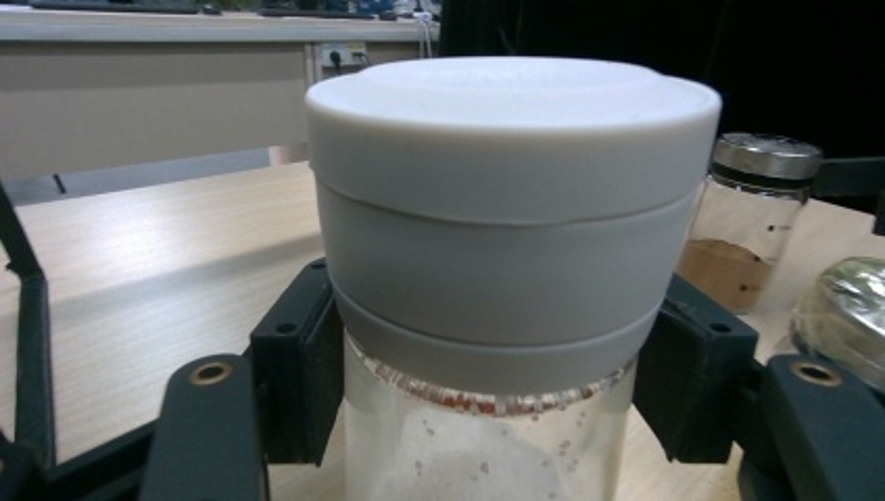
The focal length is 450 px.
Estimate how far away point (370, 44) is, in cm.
170.1
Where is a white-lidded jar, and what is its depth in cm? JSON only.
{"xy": [512, 168], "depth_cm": 4.8}
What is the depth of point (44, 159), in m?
1.266
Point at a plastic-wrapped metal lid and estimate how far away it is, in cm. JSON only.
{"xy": [779, 157], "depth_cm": 25.4}
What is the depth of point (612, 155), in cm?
4.8
